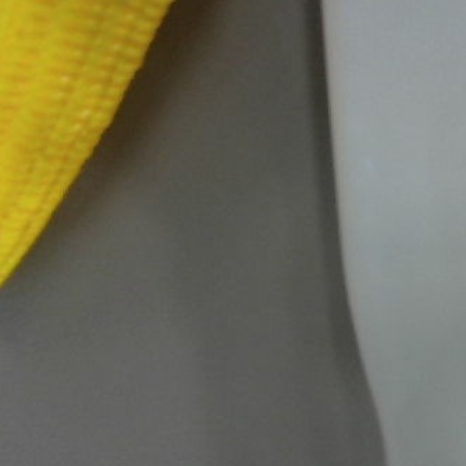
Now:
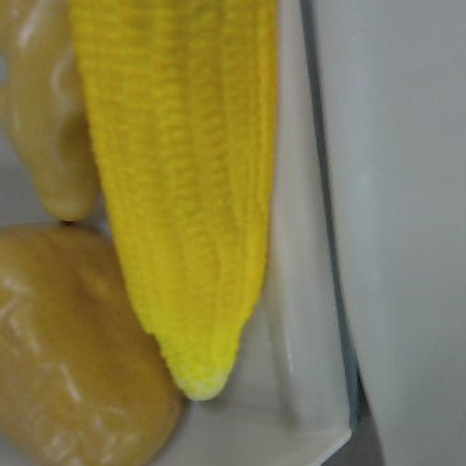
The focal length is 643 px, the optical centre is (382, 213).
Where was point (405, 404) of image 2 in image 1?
moved
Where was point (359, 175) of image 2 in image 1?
moved
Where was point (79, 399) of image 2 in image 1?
out of view
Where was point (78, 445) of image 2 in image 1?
out of view
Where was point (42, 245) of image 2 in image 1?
out of view
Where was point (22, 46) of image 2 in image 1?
out of view
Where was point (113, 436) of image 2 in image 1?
out of view
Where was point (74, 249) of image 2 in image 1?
out of view
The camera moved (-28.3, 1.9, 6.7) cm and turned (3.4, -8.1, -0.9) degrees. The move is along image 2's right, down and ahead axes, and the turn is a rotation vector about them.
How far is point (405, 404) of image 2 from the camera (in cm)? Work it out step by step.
In image 1: it moved, so can't triangulate
Estimated depth ~ 13.7 cm
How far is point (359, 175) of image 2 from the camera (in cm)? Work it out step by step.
In image 1: it moved, so can't triangulate
Estimated depth ~ 13.2 cm
